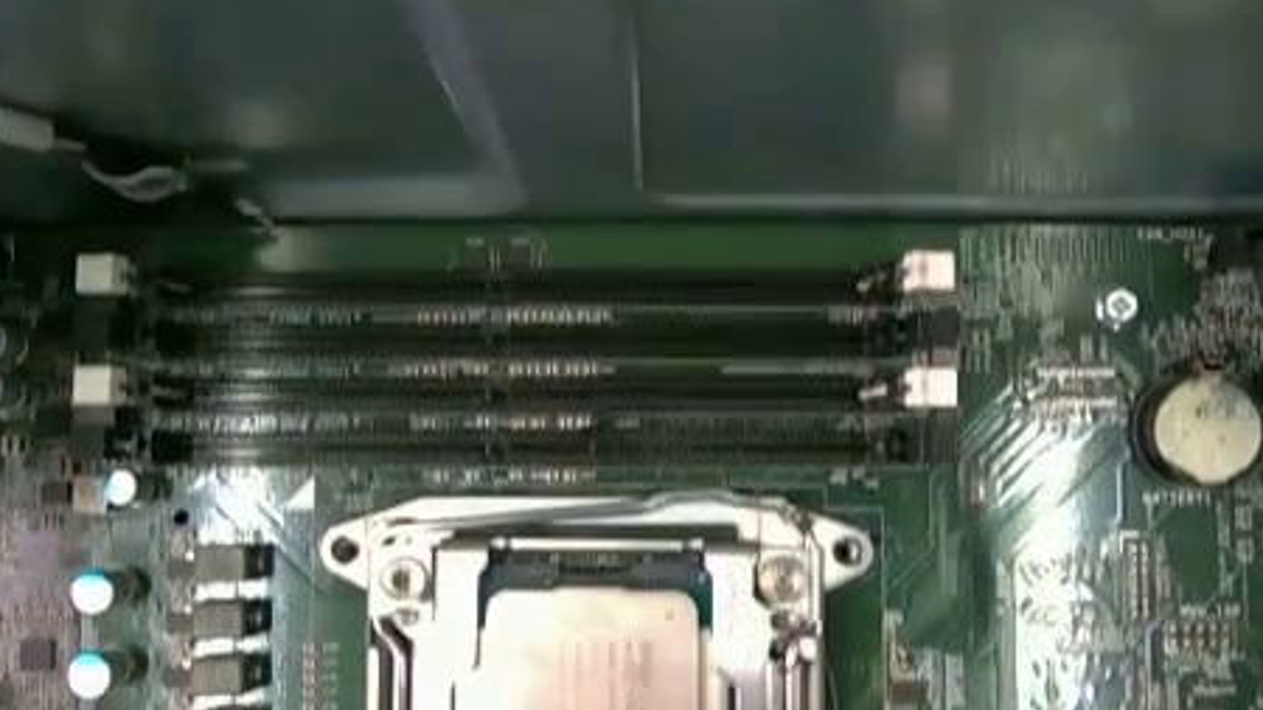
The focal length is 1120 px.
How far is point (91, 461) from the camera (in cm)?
19.4
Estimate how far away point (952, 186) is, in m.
0.199
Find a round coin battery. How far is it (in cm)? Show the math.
Position in the image: (1202, 422)
Endpoints: (1197, 366), (1197, 484)
Apparent size = 484 - 366 = 118 px
True size ≈ 2.2 cm
Depth = focal length * true size / apparent size = 1120 * 2.2 / 118 = 20.9 cm
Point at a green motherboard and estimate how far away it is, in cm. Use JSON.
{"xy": [1065, 672], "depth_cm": 20.7}
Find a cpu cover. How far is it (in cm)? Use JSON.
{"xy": [397, 683], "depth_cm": 20.3}
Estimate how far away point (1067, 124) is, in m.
0.166
